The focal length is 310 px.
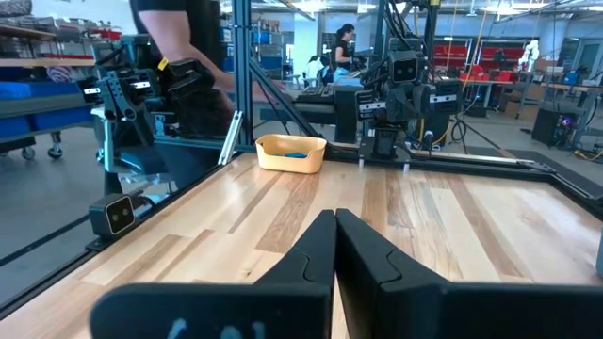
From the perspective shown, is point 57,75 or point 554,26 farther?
point 554,26

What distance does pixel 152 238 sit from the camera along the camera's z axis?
0.42 metres

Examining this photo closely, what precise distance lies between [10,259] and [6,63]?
1493 mm

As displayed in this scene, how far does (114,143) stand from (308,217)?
1709 mm

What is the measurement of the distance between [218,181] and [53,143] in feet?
11.22

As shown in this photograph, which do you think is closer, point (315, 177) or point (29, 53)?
point (315, 177)

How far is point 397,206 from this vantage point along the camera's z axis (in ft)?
1.79

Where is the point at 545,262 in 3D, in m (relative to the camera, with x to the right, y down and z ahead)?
(0.324, 0.121, 0.404)

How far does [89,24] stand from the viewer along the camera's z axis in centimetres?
343.3

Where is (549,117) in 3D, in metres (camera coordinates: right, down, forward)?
(3.348, -0.750, 4.114)

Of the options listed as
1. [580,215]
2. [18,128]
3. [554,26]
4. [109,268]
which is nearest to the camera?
[109,268]

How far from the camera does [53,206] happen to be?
2141 millimetres

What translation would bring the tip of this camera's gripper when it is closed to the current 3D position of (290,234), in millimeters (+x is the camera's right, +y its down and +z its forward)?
(-32, 73, 340)

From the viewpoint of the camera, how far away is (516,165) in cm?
76.2

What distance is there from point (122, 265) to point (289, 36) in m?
4.54

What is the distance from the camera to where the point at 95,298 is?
1.031 ft

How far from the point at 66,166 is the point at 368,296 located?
363.6 cm

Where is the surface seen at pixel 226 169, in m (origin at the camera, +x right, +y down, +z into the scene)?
(-0.180, -0.007, 0.699)

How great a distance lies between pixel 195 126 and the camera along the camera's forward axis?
34.62 inches

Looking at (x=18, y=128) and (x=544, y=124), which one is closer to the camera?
(x=18, y=128)

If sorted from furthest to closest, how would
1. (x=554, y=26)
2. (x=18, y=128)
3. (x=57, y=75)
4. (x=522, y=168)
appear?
1. (x=554, y=26)
2. (x=57, y=75)
3. (x=18, y=128)
4. (x=522, y=168)

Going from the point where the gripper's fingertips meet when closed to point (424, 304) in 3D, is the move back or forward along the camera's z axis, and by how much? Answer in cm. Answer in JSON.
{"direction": "back", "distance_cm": 6.8}

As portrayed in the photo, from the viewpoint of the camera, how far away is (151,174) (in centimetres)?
175.6

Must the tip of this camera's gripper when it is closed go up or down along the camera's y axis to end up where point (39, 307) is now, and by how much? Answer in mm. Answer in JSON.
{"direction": "down", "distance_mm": 117}

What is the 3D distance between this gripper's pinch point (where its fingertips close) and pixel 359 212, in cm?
42.3

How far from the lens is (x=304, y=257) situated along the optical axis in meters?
0.07

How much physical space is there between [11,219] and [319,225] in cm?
268.8
